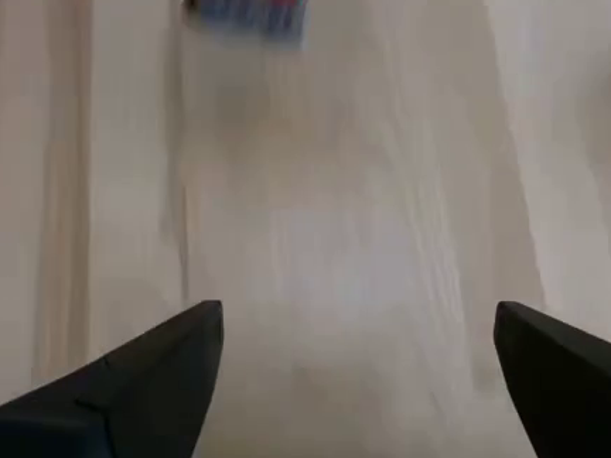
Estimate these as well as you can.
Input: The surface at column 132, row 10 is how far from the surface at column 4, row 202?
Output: Approximately 4.8 in.
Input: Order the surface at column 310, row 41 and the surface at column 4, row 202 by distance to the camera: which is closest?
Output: The surface at column 4, row 202.
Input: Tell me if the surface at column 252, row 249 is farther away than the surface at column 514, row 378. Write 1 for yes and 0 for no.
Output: 1
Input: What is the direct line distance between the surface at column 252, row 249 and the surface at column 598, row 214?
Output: Approximately 7.8 in.
